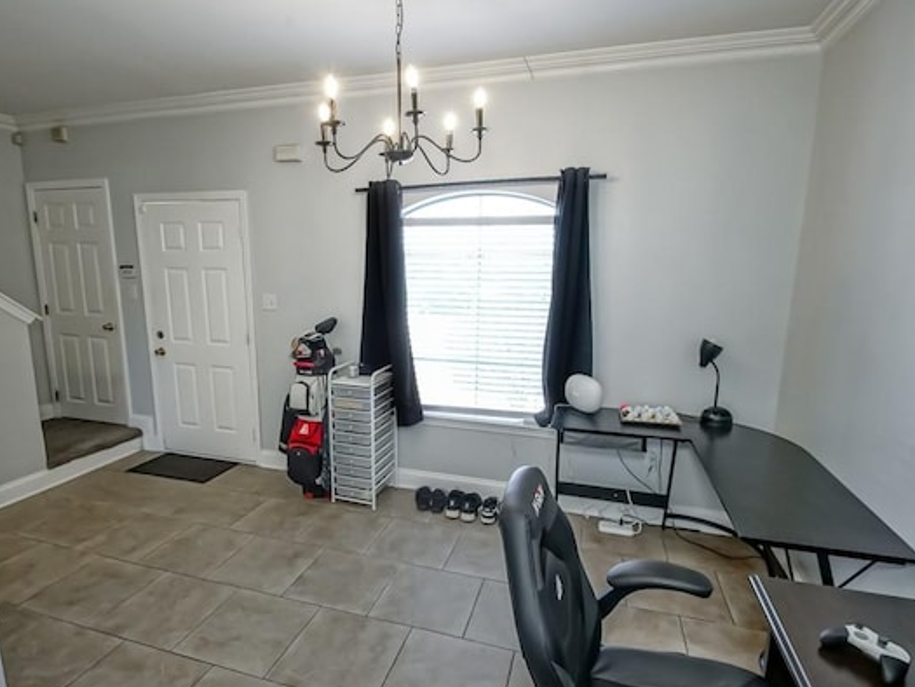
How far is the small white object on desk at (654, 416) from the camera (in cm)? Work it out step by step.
Edge pixels: (619, 413), (680, 417)
Actual size ≈ 34.7 cm
Size in pixels = √((680 − 619)² + (417 − 413)²) = 61 px
Focal length ≈ 510 px
Depth = focal length × actual size / size in pixels = 510 × 34.7 / 61 = 290.1 cm
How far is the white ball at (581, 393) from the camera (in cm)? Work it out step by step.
Edge pixels: (583, 373), (583, 413)
Actual size ≈ 22.7 cm
Size in pixels = 413 − 373 = 40 px
Depth = focal length × actual size / size in pixels = 510 × 22.7 / 40 = 289.4 cm
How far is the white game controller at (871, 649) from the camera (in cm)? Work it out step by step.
Edge pixels: (823, 630), (906, 677)
Actual size ≈ 20.9 cm
Size in pixels = √((906 − 823)² + (677 − 630)²) = 95 px
Depth = focal length × actual size / size in pixels = 510 × 20.9 / 95 = 112.2 cm
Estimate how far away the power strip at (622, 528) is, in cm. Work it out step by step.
Edge pixels: (597, 526), (642, 530)
Actual size ≈ 27.0 cm
Size in pixels = √((642 − 597)² + (530 − 526)²) = 45 px
Depth = focal length × actual size / size in pixels = 510 × 27.0 / 45 = 306.0 cm
